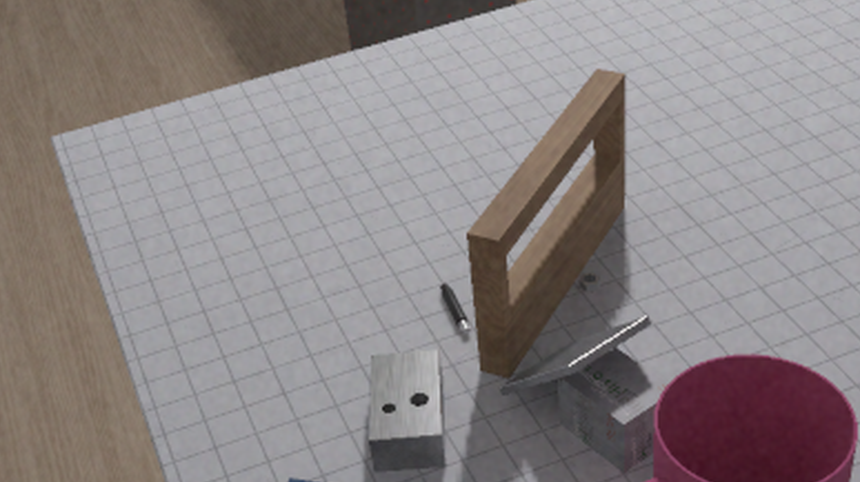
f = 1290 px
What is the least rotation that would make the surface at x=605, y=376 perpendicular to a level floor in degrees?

90°

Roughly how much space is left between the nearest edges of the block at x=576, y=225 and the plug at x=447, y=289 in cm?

2.1 centimetres

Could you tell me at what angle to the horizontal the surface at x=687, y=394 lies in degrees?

90°

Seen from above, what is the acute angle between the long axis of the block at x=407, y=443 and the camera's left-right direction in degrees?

89°

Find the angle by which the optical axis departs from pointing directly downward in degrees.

53°

